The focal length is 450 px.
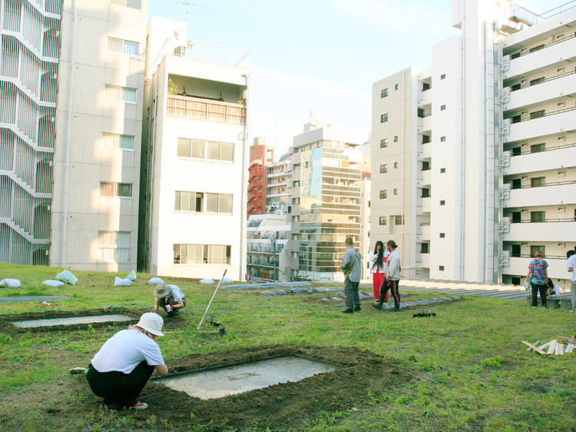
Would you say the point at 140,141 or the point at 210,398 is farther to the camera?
the point at 140,141

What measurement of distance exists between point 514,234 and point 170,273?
28.2 metres

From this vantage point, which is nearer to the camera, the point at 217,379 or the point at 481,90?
the point at 217,379

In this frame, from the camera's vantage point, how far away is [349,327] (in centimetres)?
988

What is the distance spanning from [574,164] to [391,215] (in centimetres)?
1882

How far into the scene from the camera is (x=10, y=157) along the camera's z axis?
30.8 meters

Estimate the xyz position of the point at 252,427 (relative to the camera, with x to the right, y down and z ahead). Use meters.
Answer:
(-0.36, 2.11, 4.48)

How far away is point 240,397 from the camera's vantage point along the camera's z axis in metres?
5.30

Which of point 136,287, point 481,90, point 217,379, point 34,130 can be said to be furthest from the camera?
point 481,90

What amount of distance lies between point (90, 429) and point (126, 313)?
22.9 ft

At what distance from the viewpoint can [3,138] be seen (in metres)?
30.6

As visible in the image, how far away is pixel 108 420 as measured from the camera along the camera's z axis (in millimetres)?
4570

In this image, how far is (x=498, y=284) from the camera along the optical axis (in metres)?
32.3

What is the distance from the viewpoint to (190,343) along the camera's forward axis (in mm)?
8094

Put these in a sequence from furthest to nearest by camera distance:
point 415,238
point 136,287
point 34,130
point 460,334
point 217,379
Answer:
1. point 415,238
2. point 34,130
3. point 136,287
4. point 460,334
5. point 217,379

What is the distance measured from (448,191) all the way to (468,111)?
7195 mm

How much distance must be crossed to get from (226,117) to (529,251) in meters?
26.9

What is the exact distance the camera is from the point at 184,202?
31750 mm

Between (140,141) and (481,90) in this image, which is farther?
(481,90)

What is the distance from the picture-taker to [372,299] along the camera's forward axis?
1502 cm

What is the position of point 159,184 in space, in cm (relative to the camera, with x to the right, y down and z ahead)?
(-897, -222, 3133)

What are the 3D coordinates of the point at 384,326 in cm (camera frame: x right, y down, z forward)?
(212, 243, 990)

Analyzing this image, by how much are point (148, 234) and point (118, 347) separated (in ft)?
100
